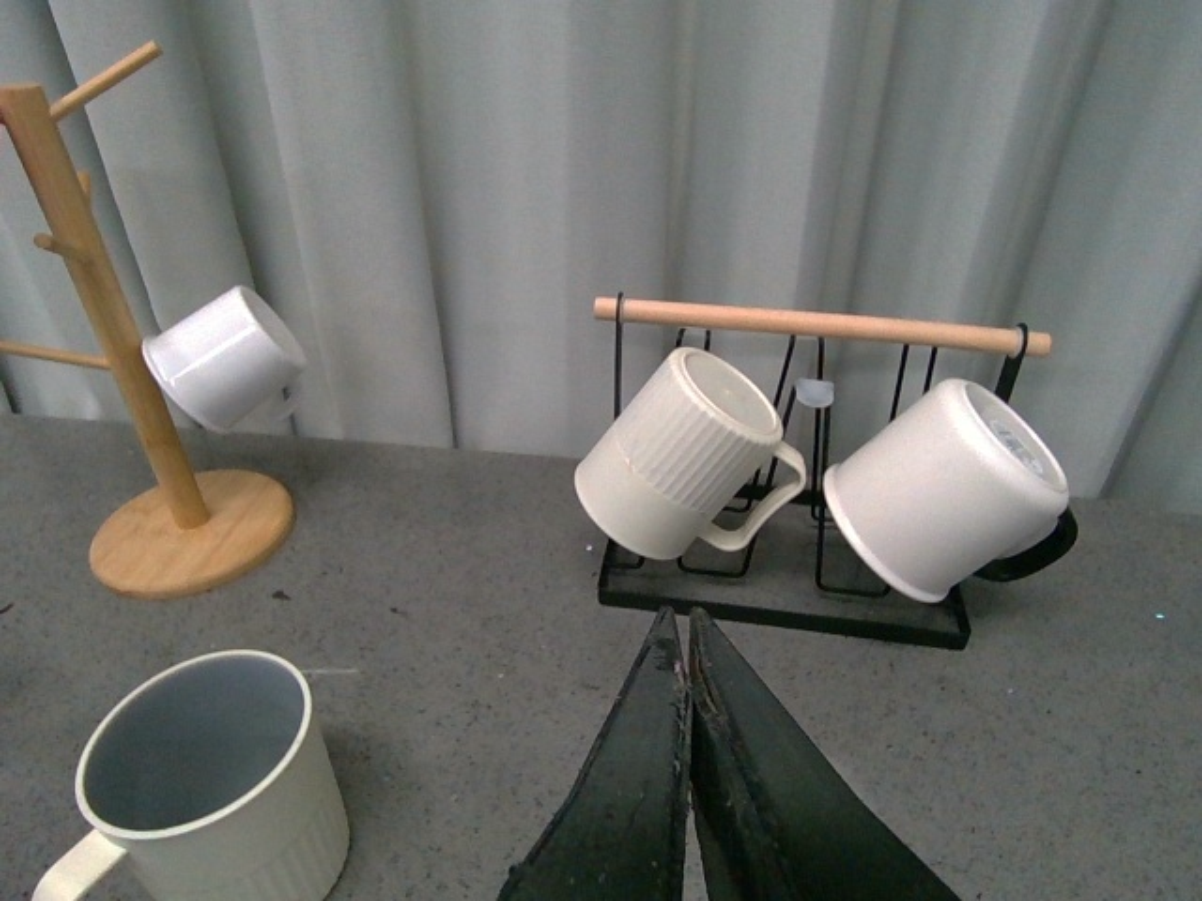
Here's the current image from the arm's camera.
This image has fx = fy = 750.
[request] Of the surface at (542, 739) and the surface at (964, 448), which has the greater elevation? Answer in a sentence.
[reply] The surface at (964, 448) is higher.
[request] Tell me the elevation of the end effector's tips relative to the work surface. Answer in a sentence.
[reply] The drop is 0.264 metres.
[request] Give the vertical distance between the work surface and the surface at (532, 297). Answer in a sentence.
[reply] It's 0.138 metres up.
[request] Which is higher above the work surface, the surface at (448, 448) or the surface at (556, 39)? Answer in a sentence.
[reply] It's the surface at (556, 39).
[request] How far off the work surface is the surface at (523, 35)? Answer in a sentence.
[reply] Its height is 0.308 metres.
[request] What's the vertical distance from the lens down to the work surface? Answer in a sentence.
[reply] The camera is at 0.338 metres.
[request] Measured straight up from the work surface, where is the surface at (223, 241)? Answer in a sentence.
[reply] Its height is 0.173 metres.
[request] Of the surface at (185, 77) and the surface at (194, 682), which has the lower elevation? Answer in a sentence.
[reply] The surface at (194, 682) is lower.
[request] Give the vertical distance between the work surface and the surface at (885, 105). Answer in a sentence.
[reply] Its height is 0.267 metres.
